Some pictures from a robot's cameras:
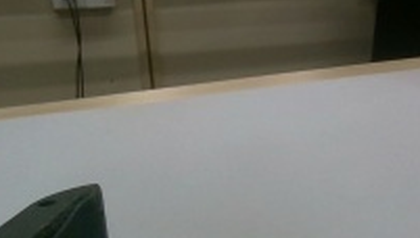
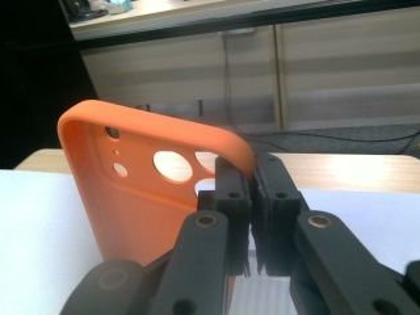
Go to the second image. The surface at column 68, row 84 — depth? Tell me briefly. Roughly 134.7 centimeters from the viewpoint.
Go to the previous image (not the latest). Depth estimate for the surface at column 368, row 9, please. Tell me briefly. About 185.9 centimeters from the camera.
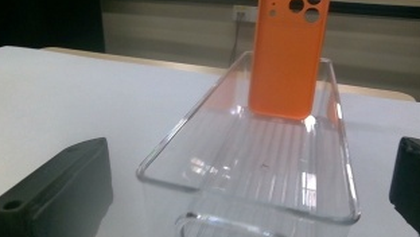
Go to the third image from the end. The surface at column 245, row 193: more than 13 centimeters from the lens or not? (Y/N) Y.
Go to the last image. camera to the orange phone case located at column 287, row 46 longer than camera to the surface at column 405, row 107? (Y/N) N.
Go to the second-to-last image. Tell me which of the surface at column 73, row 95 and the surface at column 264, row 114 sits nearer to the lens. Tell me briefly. The surface at column 73, row 95, it seems.
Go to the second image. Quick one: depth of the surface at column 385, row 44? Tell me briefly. Looks like 121.9 centimeters.
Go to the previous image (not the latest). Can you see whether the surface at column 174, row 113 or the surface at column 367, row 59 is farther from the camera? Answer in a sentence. The surface at column 174, row 113 lies farther out.
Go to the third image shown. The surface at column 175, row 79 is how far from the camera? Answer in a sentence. It's about 46.4 centimeters away.
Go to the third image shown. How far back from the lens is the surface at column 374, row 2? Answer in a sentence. I'd say 96.8 centimeters.
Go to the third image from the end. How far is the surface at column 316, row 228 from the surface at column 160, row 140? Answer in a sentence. It comes to 16.5 centimeters.
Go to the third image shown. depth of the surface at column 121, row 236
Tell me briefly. Depth: 19.6 centimeters.
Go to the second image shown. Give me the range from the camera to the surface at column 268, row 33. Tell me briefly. Roughly 131.9 centimeters.
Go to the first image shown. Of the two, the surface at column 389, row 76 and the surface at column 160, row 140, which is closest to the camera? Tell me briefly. The surface at column 160, row 140, I think.
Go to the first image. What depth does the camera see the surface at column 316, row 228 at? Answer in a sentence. That's 26.4 centimeters.
